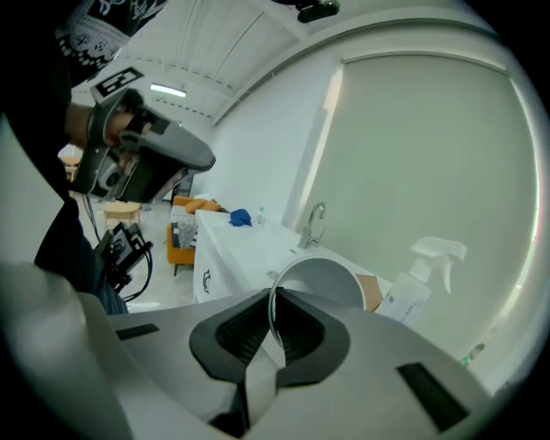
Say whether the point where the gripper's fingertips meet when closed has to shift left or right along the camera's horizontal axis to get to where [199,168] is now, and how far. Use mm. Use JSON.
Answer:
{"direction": "left", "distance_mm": 79}

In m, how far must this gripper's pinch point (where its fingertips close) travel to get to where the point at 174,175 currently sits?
0.157

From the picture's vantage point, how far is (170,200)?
127.79 inches

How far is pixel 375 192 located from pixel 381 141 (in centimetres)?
34.3

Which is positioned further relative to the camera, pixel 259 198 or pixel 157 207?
pixel 157 207

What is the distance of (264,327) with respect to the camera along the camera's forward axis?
0.291ft

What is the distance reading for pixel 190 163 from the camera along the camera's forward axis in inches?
4.71

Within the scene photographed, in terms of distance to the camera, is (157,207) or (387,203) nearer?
(387,203)

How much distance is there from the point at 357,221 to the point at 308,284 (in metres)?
0.735

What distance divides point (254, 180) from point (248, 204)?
0.238 m

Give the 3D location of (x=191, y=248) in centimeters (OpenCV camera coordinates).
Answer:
(-80.3, 23.7, 110.6)

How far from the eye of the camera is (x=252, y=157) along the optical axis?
131.7 centimetres

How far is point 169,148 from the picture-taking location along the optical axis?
0.098 m

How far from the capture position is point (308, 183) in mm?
941

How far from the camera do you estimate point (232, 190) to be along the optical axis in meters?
1.596

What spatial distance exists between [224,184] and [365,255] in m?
1.920

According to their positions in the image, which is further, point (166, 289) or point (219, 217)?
point (166, 289)

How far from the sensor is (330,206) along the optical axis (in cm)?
82.7

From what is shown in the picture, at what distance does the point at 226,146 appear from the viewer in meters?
2.069

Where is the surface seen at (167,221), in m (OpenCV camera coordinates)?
(-2.127, -0.059, 2.122)

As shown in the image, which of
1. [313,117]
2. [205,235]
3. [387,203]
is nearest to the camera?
[205,235]

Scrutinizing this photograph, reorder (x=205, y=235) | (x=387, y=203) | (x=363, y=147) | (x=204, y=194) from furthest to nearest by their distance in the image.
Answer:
(x=204, y=194), (x=363, y=147), (x=387, y=203), (x=205, y=235)

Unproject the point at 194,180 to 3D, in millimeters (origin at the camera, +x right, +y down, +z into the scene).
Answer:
(-2292, -1246, 3253)

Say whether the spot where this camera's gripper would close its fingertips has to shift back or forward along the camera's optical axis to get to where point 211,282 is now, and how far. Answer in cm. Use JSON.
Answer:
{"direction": "forward", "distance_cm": 43.5}

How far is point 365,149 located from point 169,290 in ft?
6.220

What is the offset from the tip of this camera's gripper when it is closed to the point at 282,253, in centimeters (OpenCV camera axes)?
(4.2, 8.3, 47.1)

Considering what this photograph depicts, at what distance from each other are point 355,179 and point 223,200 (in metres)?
1.679
